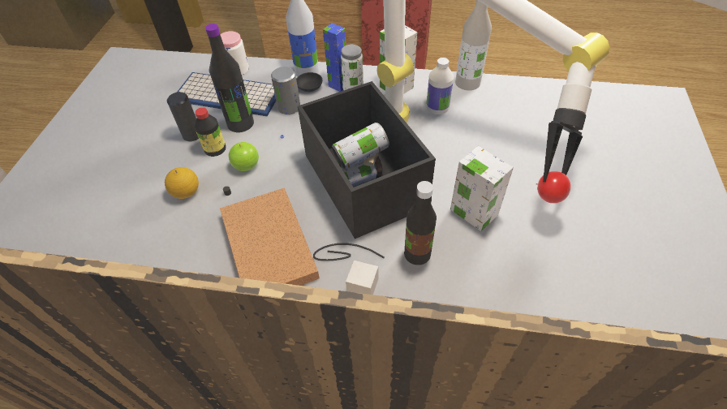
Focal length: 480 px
Which one is closer to the lens, the can at pixel (360, 145) or the bottle at pixel (420, 226), in this image? the bottle
Which one is closer to the lens, the spot at pixel (401, 184) or the spot at pixel (362, 393), in this image? the spot at pixel (362, 393)
Which one is closer to the lens, the spot at pixel (675, 99) or the box at pixel (268, 240), in this image? the box at pixel (268, 240)
Q: distance between the bottle at pixel (420, 226) and the can at pixel (360, 145)? 26 cm
Give the depth of the spot at pixel (233, 165) relative to the camera. 122 cm
Say the depth of the spot at pixel (238, 118). 131 cm
Could you estimate how far the spot at pixel (389, 152) is from the camera? 125 cm
